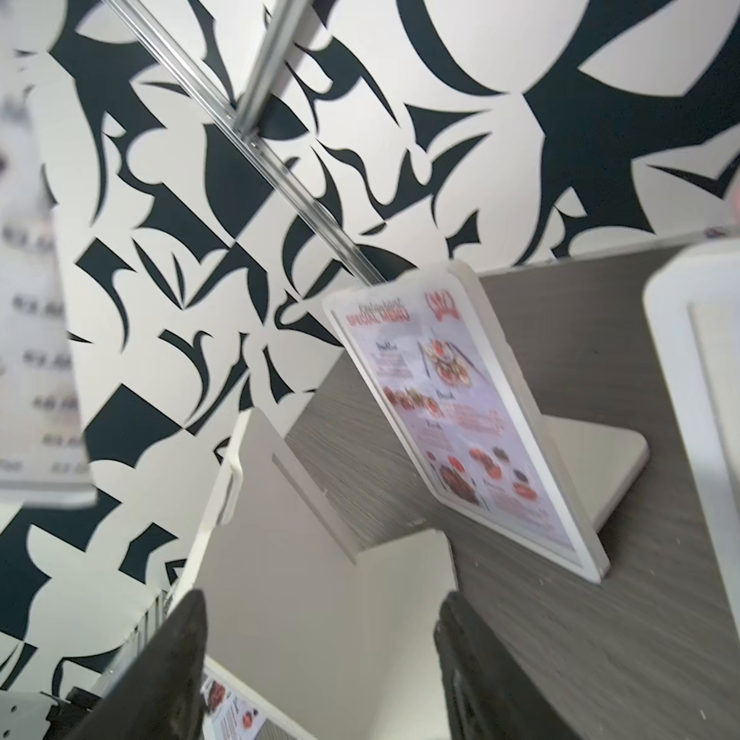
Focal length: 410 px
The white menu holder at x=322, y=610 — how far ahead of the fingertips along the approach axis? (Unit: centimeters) ~14.5 cm
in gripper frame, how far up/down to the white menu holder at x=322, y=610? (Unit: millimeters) down by 205 mm
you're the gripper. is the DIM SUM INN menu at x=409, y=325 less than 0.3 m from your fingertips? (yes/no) yes
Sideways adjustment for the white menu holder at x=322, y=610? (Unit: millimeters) left by 12 mm
